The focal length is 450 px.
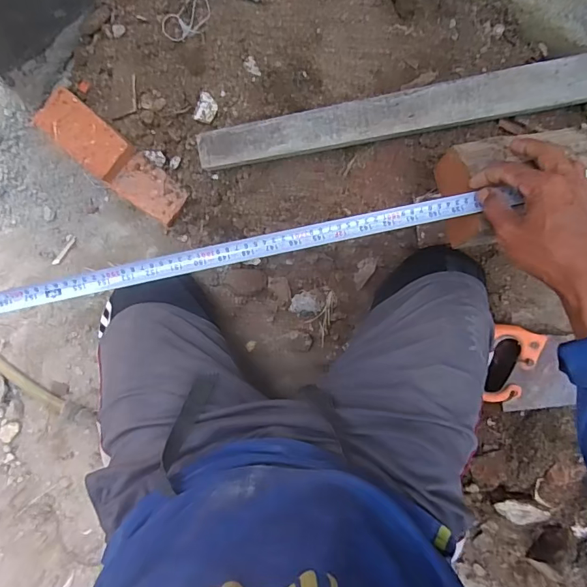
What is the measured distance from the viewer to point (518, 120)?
654 millimetres

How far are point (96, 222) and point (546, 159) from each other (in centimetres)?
72.6

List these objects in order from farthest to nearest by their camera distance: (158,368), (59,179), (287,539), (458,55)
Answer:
(59,179)
(458,55)
(158,368)
(287,539)

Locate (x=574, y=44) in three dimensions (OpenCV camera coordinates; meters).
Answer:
(0.387, -0.343, 0.628)

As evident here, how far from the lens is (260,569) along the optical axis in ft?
1.022

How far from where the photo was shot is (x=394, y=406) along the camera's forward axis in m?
0.538

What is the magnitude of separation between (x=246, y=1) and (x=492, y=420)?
0.746 metres

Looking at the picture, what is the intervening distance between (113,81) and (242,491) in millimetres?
688

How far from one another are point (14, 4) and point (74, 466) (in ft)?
2.438

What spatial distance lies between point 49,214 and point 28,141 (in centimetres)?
13.7

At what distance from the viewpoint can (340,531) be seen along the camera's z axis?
35.8cm

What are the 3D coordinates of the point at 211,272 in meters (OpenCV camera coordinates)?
(-0.150, -0.037, 0.815)

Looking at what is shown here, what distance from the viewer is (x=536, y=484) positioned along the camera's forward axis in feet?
2.342

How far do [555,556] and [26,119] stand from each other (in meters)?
1.173

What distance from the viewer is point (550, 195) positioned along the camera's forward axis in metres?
0.400

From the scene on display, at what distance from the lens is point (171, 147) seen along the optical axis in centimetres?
77.4

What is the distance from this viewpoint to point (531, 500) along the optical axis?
0.722 meters

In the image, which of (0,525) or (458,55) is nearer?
(458,55)

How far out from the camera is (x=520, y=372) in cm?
70.3

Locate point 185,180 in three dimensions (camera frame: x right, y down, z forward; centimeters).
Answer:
(-19.2, -19.9, 78.9)

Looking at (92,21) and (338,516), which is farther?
(92,21)

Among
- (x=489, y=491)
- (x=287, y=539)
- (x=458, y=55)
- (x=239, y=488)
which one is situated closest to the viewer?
(x=287, y=539)

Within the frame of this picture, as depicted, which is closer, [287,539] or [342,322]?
[287,539]
